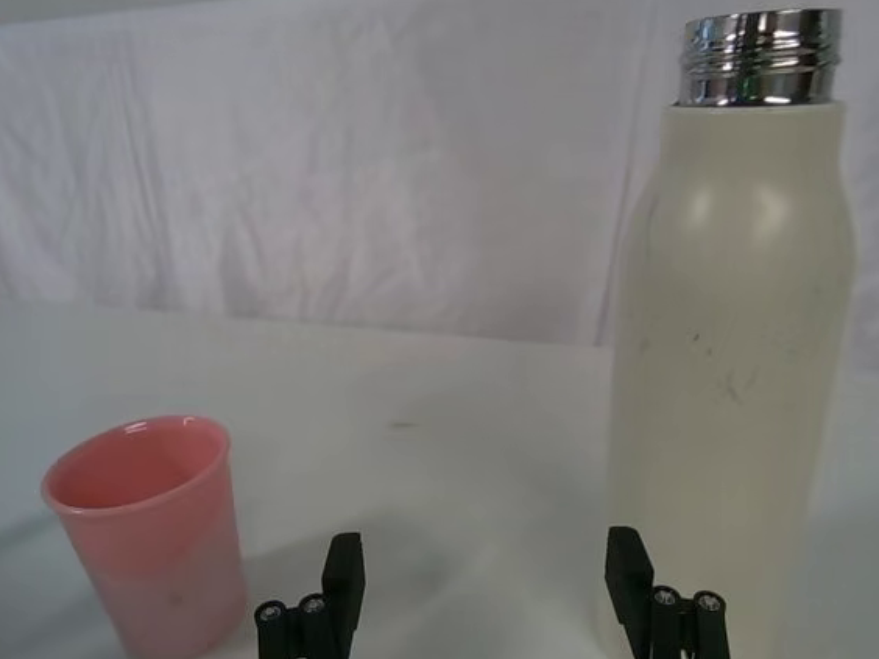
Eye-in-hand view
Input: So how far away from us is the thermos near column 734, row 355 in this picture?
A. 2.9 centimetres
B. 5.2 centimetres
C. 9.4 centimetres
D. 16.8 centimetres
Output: D
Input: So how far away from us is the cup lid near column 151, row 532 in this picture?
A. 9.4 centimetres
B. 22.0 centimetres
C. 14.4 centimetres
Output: B
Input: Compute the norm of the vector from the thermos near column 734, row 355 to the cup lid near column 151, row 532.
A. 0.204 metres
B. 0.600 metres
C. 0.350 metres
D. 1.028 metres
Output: A
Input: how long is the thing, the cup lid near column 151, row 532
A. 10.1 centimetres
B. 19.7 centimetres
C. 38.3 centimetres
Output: A
